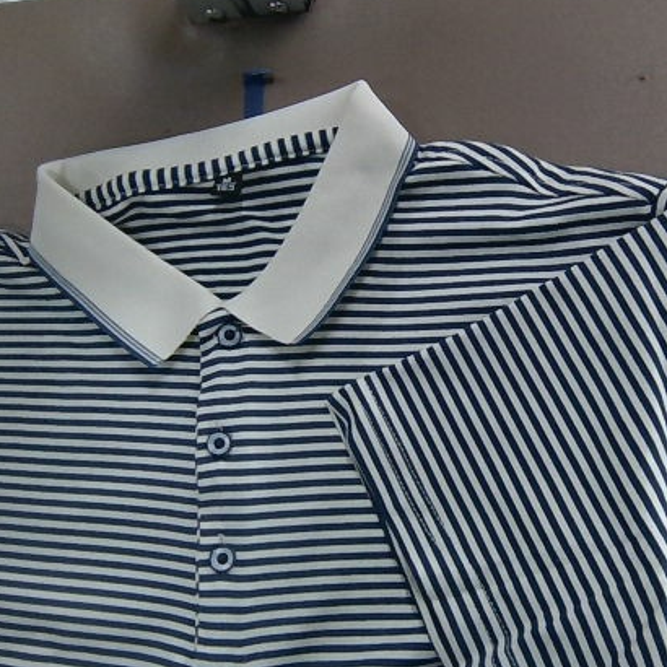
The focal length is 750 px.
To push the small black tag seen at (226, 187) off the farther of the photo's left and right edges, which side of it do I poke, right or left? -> Left.
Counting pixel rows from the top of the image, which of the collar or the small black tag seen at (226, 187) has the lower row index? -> The small black tag.
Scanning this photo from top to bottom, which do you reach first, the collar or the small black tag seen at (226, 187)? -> The small black tag.
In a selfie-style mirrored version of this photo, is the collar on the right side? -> Yes.
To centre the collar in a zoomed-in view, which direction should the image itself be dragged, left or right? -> Right.
